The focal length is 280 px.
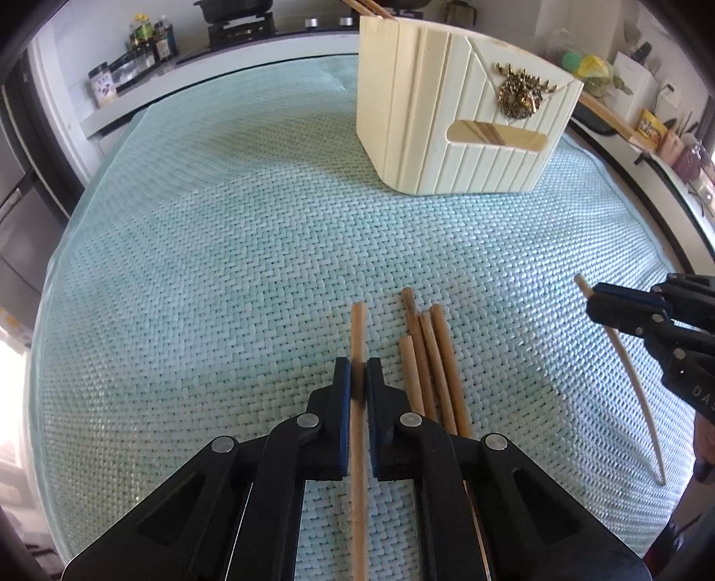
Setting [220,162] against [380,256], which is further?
[220,162]

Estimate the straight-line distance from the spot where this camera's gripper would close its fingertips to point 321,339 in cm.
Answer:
2.3

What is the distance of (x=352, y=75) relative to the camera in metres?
0.349

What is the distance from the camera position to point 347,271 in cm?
15.9

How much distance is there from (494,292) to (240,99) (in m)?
0.406

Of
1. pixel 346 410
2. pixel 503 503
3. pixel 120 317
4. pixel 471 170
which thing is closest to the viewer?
pixel 503 503

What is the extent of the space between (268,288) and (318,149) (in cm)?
14.5

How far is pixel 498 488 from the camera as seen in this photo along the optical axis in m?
0.047

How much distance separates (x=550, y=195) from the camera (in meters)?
0.213

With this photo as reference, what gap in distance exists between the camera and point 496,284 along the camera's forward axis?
157 millimetres

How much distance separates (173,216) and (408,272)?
0.607 ft

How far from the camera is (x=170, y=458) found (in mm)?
102

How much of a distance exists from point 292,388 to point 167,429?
0.253 ft

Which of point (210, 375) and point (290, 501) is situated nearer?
point (290, 501)

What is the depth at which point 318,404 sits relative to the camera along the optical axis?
8.6cm

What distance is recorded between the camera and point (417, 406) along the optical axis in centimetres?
11.8

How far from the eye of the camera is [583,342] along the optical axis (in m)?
0.139

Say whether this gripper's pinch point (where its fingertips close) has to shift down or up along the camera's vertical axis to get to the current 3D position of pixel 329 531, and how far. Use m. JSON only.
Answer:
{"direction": "down", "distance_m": 0.073}

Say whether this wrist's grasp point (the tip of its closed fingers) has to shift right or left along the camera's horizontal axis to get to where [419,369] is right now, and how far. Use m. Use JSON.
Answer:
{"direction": "right", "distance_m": 0.032}

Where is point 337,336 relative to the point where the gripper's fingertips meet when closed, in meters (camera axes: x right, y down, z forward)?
(-0.009, -0.014, 0.010)

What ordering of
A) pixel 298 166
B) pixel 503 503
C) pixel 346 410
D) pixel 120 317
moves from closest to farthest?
pixel 503 503, pixel 346 410, pixel 120 317, pixel 298 166

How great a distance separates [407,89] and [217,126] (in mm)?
254

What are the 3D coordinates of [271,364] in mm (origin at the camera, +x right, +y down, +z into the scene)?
(-42, 35, 132)

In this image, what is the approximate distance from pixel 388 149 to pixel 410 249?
2.88 inches

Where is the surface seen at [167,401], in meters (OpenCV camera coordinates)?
(-0.103, 0.058, 0.118)

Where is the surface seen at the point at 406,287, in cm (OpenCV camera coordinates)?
(2.9, -0.5, 15.5)

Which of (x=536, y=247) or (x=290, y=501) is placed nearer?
(x=290, y=501)
